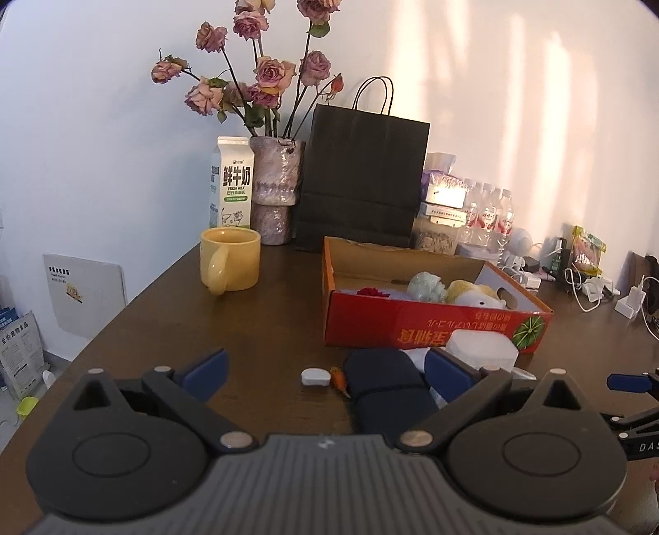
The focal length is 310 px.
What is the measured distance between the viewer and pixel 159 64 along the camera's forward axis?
454 mm

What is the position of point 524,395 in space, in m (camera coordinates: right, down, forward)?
(0.063, 0.039, 0.079)

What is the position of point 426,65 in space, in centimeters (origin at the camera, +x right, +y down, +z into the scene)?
(25.9, -54.7, 63.8)

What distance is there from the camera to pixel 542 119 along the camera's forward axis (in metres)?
0.673

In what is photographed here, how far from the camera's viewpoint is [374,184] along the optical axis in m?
0.648

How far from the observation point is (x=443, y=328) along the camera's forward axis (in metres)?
0.355

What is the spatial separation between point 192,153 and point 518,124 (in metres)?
0.920

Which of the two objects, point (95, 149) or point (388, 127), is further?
point (95, 149)

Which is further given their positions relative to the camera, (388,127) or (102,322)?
(102,322)

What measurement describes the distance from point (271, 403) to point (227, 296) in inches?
8.71

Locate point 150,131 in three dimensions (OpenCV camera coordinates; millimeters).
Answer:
(-491, -400, 685)

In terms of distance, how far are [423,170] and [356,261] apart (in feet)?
0.922

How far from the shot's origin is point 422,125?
0.591 m

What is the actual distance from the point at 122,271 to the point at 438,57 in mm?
1130

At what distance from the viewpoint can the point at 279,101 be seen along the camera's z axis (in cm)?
52.9

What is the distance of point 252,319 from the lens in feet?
1.303

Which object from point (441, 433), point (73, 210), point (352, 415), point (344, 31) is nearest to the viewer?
point (441, 433)

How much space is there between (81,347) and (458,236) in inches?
55.62

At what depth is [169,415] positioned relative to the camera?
7.0 cm

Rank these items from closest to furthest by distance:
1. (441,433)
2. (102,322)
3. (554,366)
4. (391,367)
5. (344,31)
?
(441,433), (391,367), (554,366), (344,31), (102,322)

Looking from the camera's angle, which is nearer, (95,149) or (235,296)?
(235,296)

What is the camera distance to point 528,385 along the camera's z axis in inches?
3.15

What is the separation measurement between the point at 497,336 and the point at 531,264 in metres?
0.703
